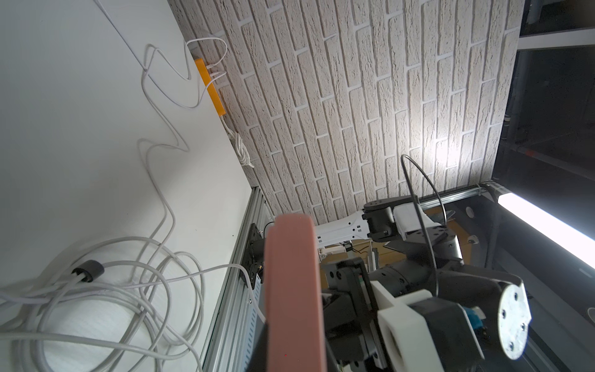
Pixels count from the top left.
Q1. Is the spot at pixel (x=226, y=64) located more distant from the camera compared to the spot at pixel (x=500, y=335)?
1: Yes
2: No
A1. 1

Q2. What's the 3D distance the spot at pixel (x=500, y=335) to the spot at pixel (x=428, y=277)?
1: 13.7 cm
2: 4.0 cm
3: 7.4 cm
A2. 3

Q3. farther from camera: the spot at pixel (x=428, y=277) or the spot at pixel (x=212, y=196)?
1: the spot at pixel (x=212, y=196)
2: the spot at pixel (x=428, y=277)
A3. 1

Q4. What's the depth of the spot at pixel (x=277, y=34) in this frame?
1: 85.6 cm
2: 59.9 cm
A4. 2

Q5. Distance from camera to the spot at pixel (x=511, y=21): does it exceed 100 cm?
1: Yes
2: No
A5. 2

Q6. How far does the spot at pixel (x=464, y=181) lie from the point of view of this shot?
1: 81.3 cm
2: 37.1 cm
3: 16.9 cm
4: 7.7 cm
A6. 1

